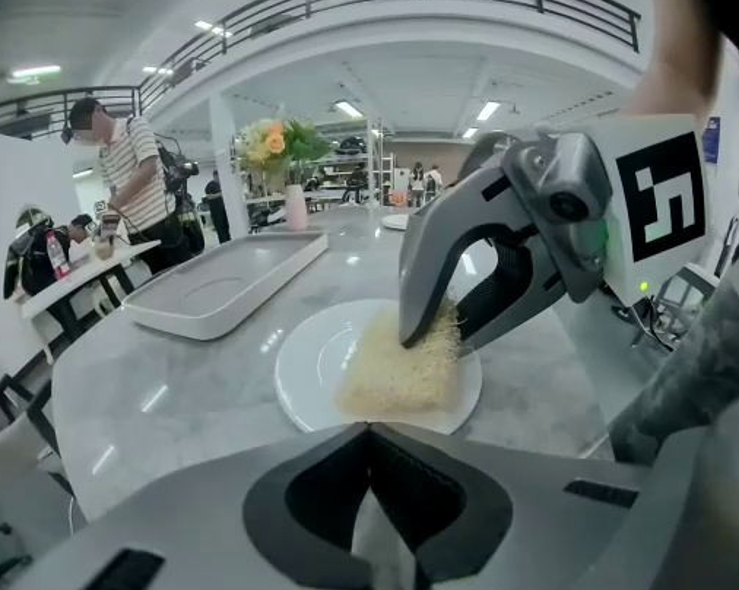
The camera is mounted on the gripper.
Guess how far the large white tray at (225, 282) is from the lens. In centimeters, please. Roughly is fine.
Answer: 29 cm
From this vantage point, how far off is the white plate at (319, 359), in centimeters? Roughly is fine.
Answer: 17 cm
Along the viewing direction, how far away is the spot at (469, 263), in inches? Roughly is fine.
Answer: 14 in
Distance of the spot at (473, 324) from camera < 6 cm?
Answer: no
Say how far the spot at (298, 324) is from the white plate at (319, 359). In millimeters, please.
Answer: 51 mm
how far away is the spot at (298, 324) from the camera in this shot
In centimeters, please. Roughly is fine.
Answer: 20 cm
